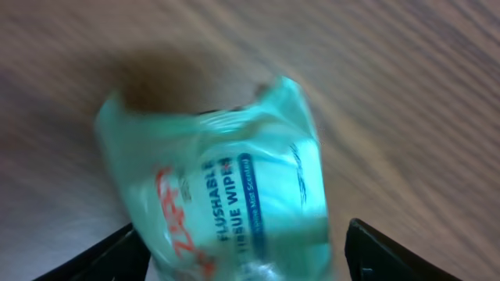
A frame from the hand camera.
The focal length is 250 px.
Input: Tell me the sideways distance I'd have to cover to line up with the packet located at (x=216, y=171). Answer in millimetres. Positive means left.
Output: +10
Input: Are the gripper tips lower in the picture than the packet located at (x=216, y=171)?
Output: yes
